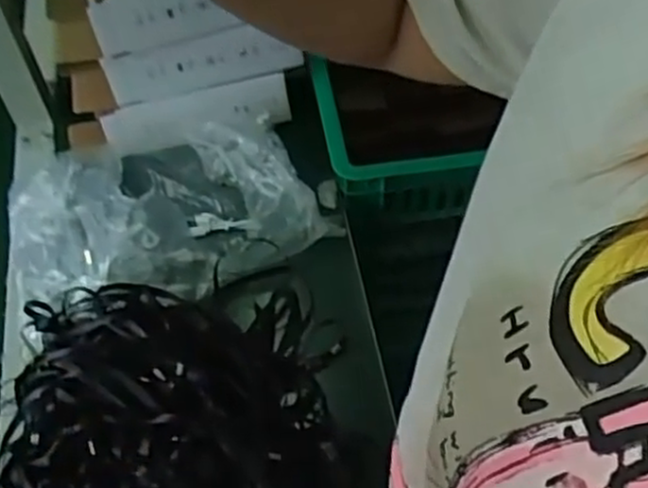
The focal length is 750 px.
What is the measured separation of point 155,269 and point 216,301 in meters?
0.068

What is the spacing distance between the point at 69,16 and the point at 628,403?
0.675 m

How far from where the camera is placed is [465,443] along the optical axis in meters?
0.218

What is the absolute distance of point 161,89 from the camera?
2.554 ft

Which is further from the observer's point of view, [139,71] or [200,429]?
[139,71]

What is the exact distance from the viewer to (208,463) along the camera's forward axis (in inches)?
22.13

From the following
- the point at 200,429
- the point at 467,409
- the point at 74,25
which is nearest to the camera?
the point at 467,409

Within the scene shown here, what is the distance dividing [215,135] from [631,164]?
24.97 inches

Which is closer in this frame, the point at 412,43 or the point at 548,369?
the point at 548,369

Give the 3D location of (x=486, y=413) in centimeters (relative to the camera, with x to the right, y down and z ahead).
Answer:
(4.6, 4.8, 21.3)

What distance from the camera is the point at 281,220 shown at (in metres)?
0.715

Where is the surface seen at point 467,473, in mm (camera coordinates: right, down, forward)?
(41, 66, 214)

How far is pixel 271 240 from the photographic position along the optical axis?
0.704m

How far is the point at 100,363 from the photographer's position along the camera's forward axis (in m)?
0.594

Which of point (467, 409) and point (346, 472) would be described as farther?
point (346, 472)

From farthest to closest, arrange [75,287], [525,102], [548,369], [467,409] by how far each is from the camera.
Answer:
1. [75,287]
2. [525,102]
3. [467,409]
4. [548,369]

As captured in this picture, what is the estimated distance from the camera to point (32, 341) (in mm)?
645

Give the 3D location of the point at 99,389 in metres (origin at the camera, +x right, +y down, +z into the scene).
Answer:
(-0.176, 0.113, 0.578)

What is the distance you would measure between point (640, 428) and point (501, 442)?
1.47 inches

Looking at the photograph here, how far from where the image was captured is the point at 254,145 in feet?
2.539

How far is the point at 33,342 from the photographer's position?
2.112 feet

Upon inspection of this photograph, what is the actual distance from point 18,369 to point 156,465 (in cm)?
18.0

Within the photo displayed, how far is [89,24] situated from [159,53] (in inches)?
2.78
